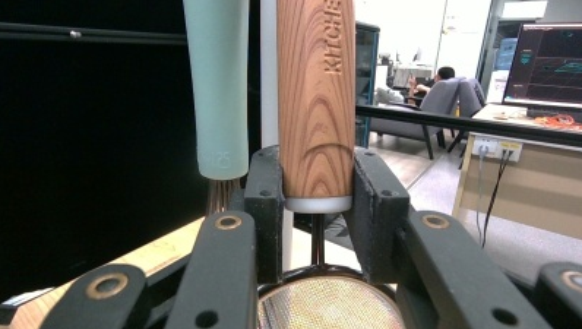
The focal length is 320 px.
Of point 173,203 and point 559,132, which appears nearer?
point 559,132

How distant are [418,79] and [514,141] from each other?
3154mm

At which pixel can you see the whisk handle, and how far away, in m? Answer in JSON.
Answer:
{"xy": [215, 76], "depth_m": 0.116}

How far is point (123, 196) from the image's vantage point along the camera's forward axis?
3.984 ft

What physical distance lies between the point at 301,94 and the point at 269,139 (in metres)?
0.08

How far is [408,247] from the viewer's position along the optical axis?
7.3 cm

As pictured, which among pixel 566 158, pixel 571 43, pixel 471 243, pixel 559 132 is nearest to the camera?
pixel 471 243

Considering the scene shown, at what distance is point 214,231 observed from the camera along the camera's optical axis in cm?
6.9

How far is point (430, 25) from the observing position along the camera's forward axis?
4083mm

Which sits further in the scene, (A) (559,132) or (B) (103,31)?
(B) (103,31)

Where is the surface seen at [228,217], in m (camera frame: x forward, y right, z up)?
(0.075, -0.014, -0.012)

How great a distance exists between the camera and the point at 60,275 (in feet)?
3.62

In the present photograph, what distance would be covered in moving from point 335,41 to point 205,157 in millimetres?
70

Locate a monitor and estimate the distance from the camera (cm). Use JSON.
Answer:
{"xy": [559, 66], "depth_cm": 130.6}

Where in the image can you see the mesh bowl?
(325, 310)

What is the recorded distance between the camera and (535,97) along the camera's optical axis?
53.97 inches

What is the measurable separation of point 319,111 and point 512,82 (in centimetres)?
167.7

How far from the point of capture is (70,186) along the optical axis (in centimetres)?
106.2

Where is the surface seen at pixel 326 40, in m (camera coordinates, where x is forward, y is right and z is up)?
(0.088, 0.010, 0.034)

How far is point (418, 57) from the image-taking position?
4.26 metres
